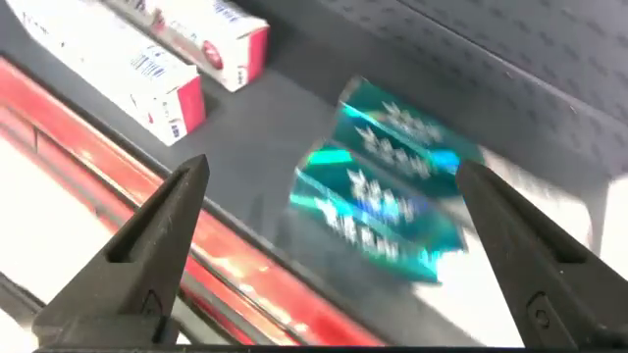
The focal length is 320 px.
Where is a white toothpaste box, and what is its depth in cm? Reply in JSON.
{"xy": [140, 76], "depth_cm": 22.8}
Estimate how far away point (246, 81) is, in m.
0.332
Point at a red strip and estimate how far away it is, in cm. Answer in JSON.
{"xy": [282, 294], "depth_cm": 25.5}
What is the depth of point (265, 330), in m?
0.258
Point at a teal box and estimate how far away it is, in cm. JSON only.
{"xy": [385, 219], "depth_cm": 23.4}
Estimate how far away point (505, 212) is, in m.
0.094
